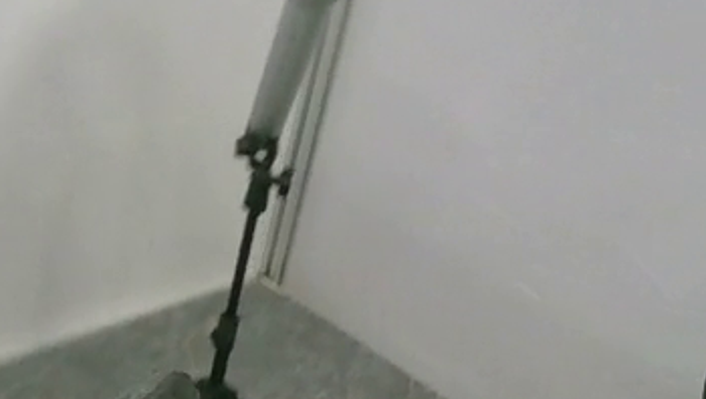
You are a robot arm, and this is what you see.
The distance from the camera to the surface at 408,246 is 111.1 centimetres.
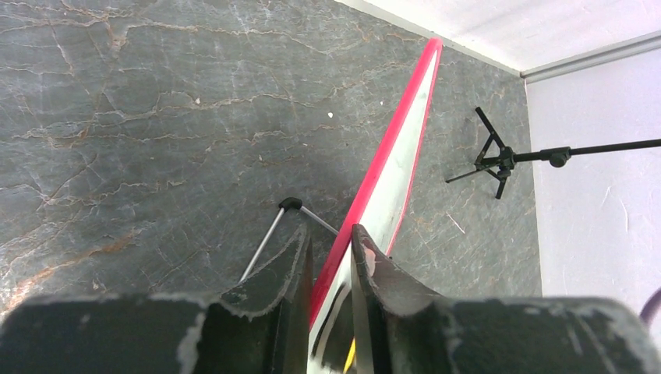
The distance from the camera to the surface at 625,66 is 70.7 centimetres.
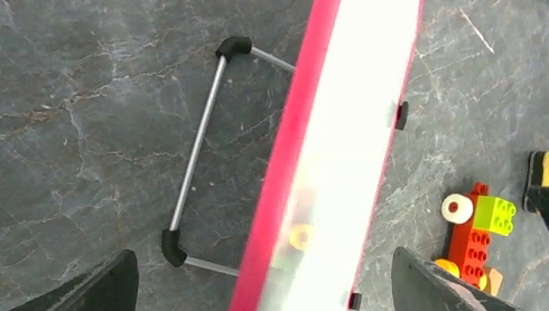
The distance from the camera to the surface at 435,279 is 10.9 centimetres.
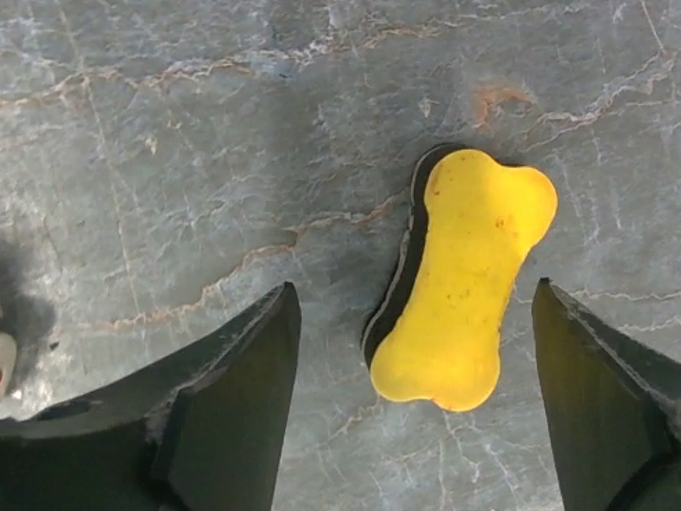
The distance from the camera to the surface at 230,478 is 10.0 centimetres.
